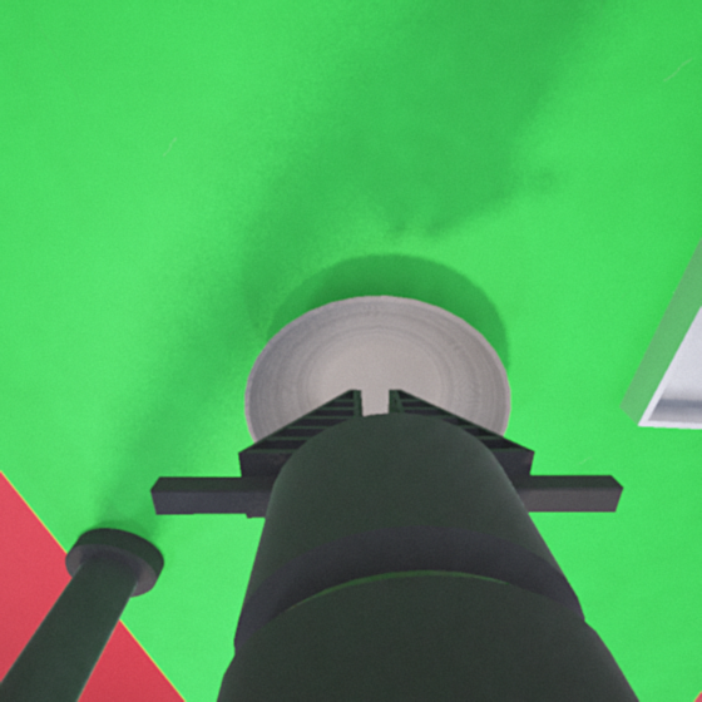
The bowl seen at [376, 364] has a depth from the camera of 258mm.
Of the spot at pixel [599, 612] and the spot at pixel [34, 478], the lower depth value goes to the spot at pixel [34, 478].
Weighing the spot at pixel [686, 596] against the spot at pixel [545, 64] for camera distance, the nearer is the spot at pixel [545, 64].
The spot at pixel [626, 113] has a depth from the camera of 187mm.
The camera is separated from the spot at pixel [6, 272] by 238mm.
